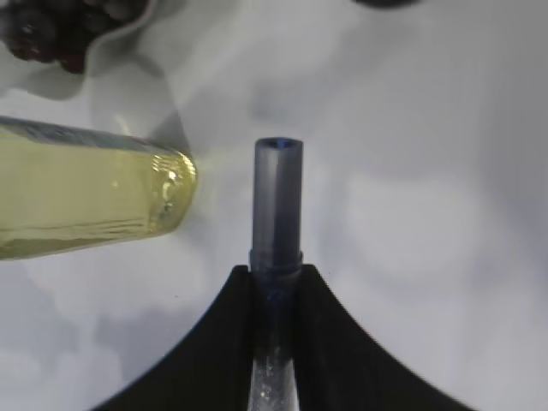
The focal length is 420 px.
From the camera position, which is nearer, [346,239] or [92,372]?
[346,239]

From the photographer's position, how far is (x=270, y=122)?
0.268 meters

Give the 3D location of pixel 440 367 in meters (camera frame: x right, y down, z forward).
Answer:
(0.090, 0.097, 0.231)

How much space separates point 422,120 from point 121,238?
0.183 meters

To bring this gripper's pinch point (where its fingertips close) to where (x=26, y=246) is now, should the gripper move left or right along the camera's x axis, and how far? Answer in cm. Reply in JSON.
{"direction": "left", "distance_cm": 11.0}

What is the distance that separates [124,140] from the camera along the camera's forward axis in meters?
0.246

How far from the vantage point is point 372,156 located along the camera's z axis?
0.242 m

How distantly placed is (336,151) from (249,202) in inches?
2.63

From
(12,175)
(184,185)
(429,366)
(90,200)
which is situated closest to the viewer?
(12,175)

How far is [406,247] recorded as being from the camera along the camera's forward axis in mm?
237

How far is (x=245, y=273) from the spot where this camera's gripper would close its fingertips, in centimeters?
1.2

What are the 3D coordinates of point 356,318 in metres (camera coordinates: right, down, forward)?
(0.048, 0.077, 0.250)

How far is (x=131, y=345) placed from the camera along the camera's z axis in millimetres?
321

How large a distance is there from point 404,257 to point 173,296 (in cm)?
16.5

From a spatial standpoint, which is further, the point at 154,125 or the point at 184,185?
the point at 154,125

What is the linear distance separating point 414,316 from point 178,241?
0.164 m

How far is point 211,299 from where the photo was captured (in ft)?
0.954

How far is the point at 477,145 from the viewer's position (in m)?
0.220

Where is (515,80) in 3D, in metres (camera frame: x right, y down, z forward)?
(0.120, -0.055, 0.212)

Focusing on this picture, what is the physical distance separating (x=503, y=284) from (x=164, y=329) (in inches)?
8.82

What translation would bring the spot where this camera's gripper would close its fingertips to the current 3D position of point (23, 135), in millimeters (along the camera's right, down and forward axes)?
(-108, -49, 62)

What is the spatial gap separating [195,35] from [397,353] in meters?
0.238

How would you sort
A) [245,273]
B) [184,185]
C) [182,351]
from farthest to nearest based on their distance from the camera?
[184,185], [245,273], [182,351]

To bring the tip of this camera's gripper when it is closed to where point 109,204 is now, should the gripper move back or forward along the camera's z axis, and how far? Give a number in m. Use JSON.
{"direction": "forward", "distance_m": 0.100}

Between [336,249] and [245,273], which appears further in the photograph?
[336,249]

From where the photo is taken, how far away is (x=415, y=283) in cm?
23.5

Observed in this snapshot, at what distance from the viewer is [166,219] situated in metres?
0.275
